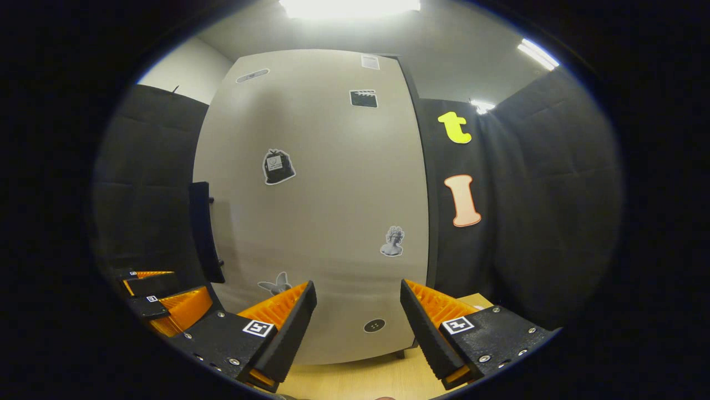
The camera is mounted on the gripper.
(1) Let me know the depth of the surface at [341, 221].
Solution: 24.5 centimetres
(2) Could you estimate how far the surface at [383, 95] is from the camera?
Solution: 26.9 centimetres
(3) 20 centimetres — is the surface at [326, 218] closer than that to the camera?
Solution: no
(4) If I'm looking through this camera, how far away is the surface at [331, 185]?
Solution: 24.6 centimetres
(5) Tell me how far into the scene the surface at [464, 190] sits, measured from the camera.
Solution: 76.3 centimetres
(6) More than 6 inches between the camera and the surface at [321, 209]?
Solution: yes
